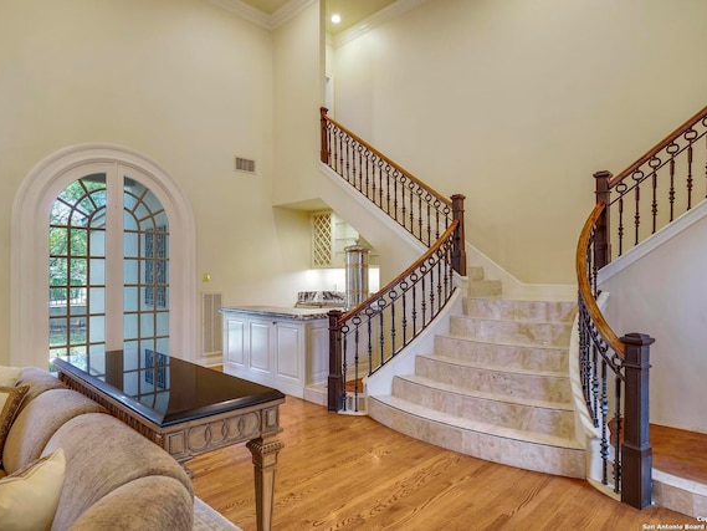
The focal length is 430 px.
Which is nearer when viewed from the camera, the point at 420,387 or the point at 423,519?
the point at 423,519

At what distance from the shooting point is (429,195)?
5.92 m

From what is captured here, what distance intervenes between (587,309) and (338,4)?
19.9 feet

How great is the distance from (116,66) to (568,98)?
564cm

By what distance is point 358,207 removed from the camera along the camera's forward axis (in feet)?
18.9

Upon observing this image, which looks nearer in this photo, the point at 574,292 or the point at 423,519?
the point at 423,519

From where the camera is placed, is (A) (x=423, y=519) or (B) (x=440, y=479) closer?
(A) (x=423, y=519)

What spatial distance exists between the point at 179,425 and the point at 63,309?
450 centimetres

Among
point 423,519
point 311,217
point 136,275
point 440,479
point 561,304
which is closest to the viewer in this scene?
point 423,519

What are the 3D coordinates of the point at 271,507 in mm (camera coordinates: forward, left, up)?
(1931, 370, -1092)

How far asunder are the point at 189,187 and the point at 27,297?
93.7 inches

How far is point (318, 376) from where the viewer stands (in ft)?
15.4

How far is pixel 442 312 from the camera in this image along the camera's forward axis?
4.36 m

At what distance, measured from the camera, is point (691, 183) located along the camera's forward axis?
3847mm

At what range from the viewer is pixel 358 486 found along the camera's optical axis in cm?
270

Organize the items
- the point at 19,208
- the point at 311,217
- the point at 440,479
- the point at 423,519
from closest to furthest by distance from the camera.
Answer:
the point at 423,519
the point at 440,479
the point at 19,208
the point at 311,217

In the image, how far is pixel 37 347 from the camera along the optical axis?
490 centimetres

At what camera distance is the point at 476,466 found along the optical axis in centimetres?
296

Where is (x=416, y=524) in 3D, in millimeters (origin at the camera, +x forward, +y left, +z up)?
(2298, -339, -1384)

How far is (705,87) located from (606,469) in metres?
3.90

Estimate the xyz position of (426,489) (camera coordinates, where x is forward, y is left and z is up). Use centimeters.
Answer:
(266, -45, -139)

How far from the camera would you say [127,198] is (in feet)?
18.5

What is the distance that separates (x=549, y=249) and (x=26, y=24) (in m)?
6.64
